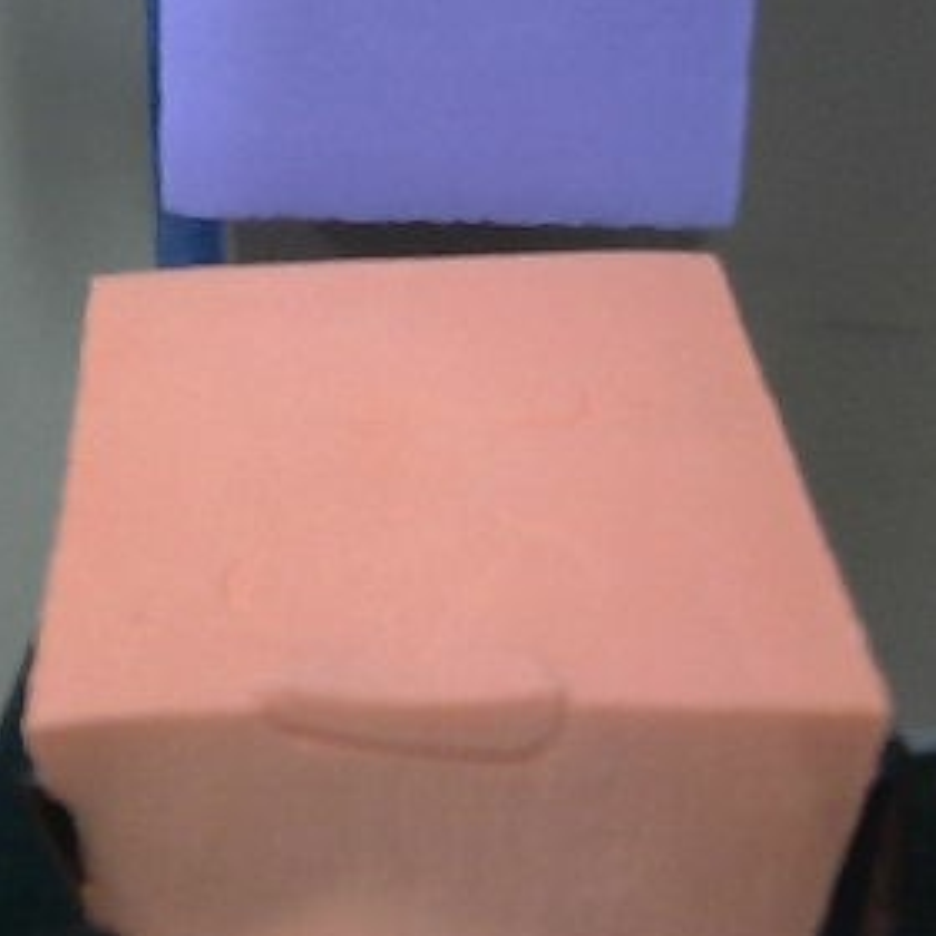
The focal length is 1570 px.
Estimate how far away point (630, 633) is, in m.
0.11
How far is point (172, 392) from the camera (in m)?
0.14
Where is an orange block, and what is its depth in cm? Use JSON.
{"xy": [462, 713], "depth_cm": 11.0}
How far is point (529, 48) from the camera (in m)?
0.16
